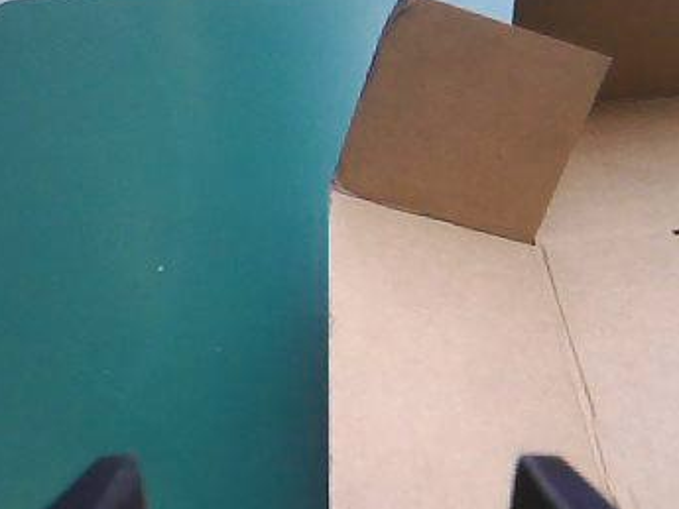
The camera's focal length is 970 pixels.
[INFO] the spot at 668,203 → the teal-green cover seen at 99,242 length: 27.3 centimeters
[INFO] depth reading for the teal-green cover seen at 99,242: 48.3 centimeters
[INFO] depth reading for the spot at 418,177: 39.1 centimeters
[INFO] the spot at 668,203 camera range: 45.1 centimeters
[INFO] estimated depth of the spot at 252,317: 42.3 centimeters
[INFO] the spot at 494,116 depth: 38.0 centimeters
